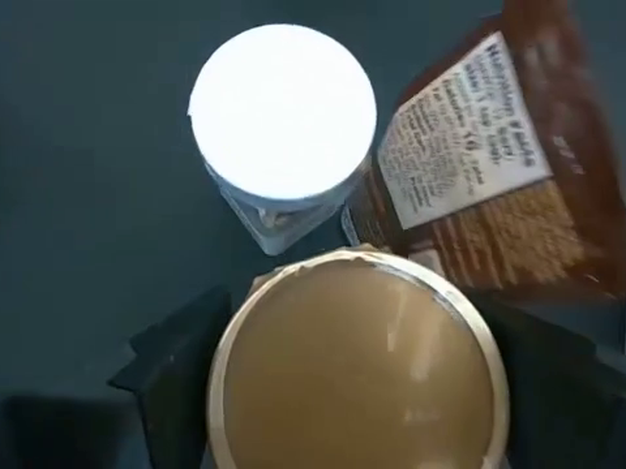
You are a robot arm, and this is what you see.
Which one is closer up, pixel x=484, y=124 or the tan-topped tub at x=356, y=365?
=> The tan-topped tub at x=356, y=365
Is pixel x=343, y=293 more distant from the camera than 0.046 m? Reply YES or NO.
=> YES
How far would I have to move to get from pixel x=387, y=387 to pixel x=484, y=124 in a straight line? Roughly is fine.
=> 0.08 m
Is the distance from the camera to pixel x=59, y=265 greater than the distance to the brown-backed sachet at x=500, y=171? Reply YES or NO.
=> YES
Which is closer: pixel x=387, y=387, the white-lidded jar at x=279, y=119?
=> Pixel x=387, y=387
